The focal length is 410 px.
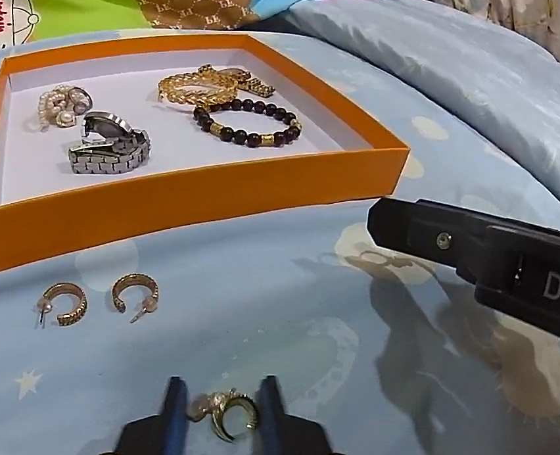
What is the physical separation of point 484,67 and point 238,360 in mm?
535

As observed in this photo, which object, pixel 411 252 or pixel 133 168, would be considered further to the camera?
pixel 133 168

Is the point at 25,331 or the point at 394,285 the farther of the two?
the point at 394,285

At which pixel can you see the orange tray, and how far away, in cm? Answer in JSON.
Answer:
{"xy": [189, 210], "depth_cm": 16.4}

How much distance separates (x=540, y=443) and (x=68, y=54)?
0.381 metres

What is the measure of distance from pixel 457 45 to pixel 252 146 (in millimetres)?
486

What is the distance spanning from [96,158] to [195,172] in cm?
7.1

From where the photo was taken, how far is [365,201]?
21.6cm

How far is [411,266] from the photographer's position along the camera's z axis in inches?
7.34

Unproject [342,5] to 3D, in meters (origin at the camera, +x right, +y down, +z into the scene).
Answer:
(0.101, -0.326, 0.527)

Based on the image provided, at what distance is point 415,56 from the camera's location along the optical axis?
40.9 cm

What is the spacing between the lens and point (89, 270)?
0.145 metres

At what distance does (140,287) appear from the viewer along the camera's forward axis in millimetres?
146

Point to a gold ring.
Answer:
(220, 411)

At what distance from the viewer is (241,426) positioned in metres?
0.114

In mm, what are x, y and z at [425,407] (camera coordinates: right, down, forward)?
(56, 63, 131)

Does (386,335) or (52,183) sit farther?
(52,183)

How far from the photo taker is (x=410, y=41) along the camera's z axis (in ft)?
1.519

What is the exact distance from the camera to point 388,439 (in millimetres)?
120
